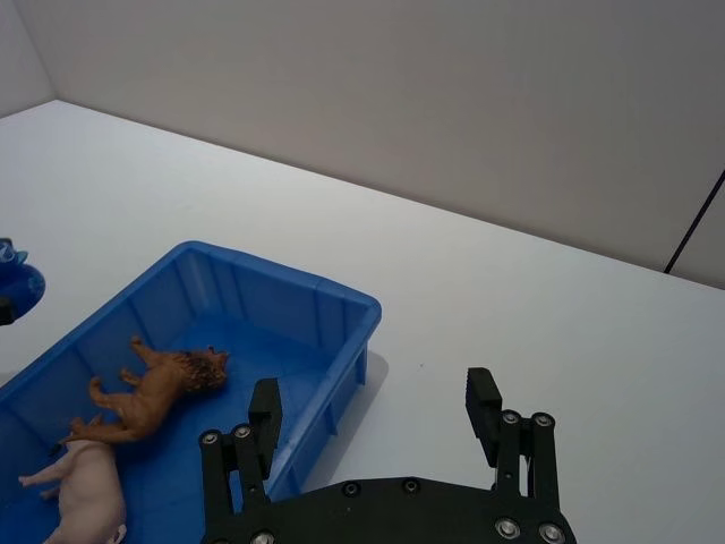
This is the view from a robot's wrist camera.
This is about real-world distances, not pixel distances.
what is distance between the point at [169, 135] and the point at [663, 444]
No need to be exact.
roughly 0.70 m
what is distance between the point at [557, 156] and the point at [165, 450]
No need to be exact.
roughly 0.42 m
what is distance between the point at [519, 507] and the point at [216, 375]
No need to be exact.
roughly 0.26 m
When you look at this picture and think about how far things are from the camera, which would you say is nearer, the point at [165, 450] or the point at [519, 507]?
the point at [519, 507]
